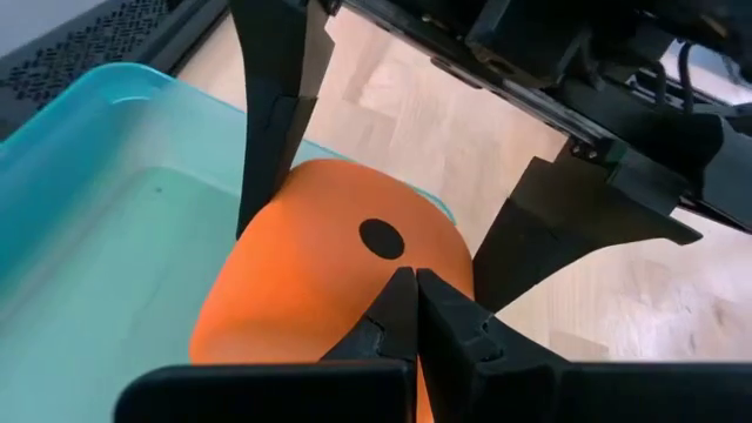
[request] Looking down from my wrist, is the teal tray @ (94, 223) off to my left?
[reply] Yep
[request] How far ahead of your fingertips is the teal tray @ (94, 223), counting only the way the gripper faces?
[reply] 6.5 centimetres
